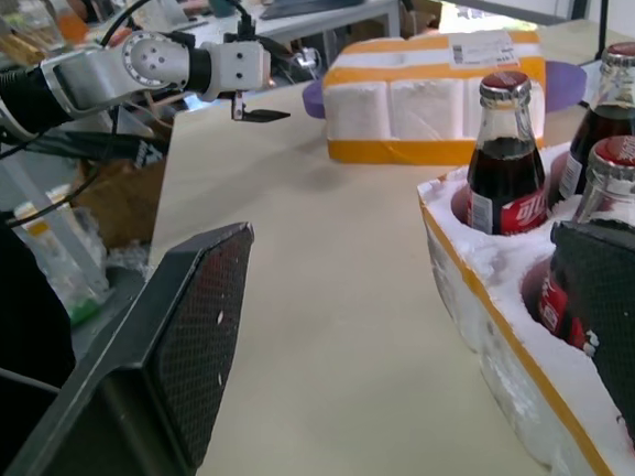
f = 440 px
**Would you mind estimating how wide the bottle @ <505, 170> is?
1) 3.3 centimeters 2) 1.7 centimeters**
1) 3.3 centimeters

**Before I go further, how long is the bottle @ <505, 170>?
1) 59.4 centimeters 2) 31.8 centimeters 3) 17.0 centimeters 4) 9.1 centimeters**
4) 9.1 centimeters

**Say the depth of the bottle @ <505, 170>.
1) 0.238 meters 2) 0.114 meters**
1) 0.238 meters

